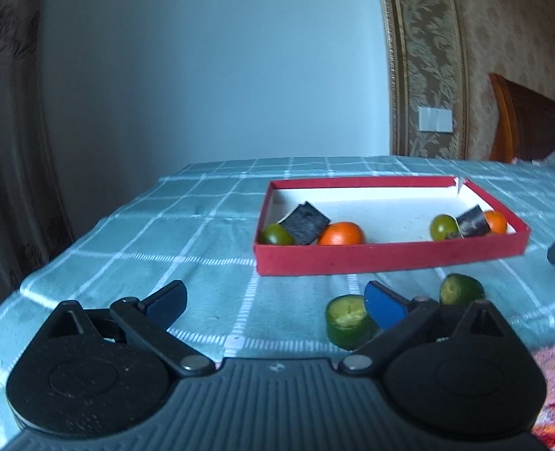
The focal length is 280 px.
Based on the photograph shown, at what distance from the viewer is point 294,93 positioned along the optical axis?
0.831 metres

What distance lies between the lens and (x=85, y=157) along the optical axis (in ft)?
2.562

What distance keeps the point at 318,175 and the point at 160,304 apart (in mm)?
481

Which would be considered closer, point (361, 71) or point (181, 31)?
point (181, 31)

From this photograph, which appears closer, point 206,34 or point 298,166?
point 298,166

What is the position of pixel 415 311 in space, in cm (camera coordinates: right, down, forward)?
(4.8, 3.0, 8.5)

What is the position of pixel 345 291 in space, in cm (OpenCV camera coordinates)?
(5.8, 5.6, 22.8)

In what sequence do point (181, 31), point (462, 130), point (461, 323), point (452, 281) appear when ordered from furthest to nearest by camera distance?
point (462, 130) > point (181, 31) > point (452, 281) > point (461, 323)

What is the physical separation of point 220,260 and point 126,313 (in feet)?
0.663

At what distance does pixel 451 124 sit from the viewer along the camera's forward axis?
87.4 centimetres

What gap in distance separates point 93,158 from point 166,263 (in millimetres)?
775

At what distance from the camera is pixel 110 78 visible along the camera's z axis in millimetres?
700

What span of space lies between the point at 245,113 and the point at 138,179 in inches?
16.82

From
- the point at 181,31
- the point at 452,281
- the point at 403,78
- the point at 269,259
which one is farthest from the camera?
the point at 403,78

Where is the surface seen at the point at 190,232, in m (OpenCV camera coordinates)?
(-0.112, 0.010, 0.345)

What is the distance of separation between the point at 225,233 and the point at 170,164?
24.82 inches

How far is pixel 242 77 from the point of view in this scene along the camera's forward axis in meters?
0.788

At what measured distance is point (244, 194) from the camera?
1.527ft

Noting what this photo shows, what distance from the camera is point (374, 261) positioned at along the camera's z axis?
0.237 metres

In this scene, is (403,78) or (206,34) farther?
(403,78)

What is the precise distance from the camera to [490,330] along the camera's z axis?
0.232ft

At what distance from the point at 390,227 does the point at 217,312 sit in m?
0.226

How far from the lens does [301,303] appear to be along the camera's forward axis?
21.9cm
